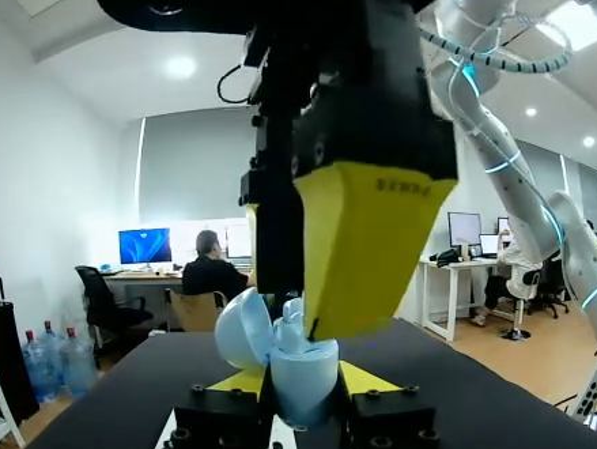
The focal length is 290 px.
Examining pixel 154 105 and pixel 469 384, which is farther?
pixel 154 105

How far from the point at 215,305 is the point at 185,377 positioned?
1197 mm

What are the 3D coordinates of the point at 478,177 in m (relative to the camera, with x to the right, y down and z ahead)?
(2.155, -0.624, 2.953)

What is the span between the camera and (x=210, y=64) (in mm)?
2086

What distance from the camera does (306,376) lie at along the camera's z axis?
81 mm

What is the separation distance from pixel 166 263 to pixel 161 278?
20.09 inches

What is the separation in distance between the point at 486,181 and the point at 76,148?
4.455 m

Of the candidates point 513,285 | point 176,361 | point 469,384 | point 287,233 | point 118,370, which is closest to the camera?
point 287,233

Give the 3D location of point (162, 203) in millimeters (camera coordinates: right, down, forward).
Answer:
(-1451, -253, 2826)

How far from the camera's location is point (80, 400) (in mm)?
280

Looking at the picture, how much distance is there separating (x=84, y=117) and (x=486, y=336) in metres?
4.324

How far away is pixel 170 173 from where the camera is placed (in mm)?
2860

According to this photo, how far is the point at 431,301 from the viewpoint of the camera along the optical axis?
8.775 ft

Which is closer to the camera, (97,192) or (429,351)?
(429,351)

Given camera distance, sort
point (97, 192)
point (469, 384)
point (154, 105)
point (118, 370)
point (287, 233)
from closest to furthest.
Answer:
point (287, 233)
point (469, 384)
point (118, 370)
point (97, 192)
point (154, 105)

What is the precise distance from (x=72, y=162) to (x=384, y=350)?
2.800 m

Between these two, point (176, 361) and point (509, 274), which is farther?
point (509, 274)

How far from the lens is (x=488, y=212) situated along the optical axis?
115.47 inches

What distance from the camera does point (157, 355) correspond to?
502mm

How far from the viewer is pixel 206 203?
2.857 metres

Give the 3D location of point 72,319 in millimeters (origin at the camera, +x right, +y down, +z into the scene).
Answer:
(-1985, 753, 1823)

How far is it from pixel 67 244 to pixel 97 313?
0.680 m

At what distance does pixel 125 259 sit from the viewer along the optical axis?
2.520 metres
